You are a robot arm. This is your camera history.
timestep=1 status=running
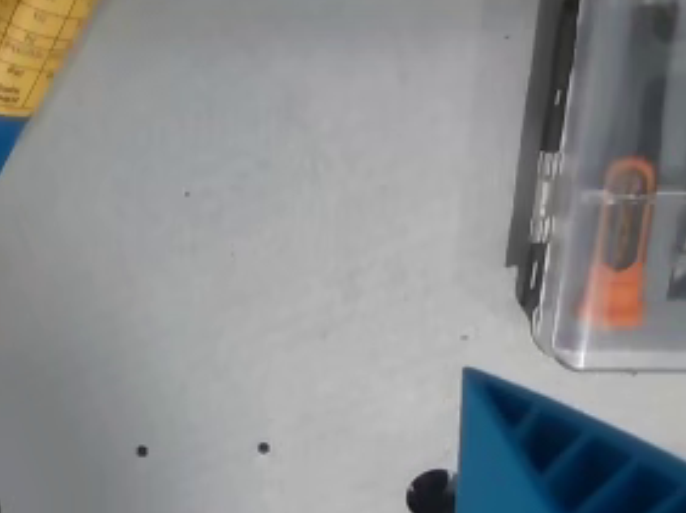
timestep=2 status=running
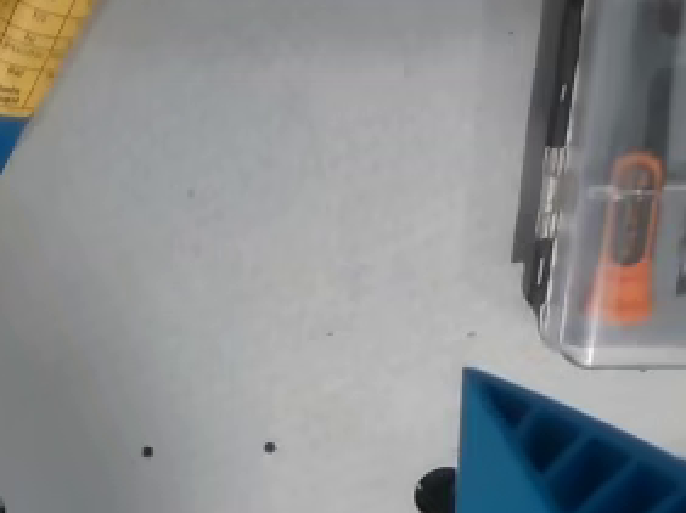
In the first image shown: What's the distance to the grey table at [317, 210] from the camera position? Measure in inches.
16.3 inches
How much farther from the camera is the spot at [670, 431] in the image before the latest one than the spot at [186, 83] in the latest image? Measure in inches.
2.3 inches
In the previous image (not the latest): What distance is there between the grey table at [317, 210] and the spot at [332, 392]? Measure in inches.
2.2 inches
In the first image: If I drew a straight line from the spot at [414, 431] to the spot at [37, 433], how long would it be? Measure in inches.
4.4 inches
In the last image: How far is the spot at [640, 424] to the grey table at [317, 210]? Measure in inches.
4.7 inches
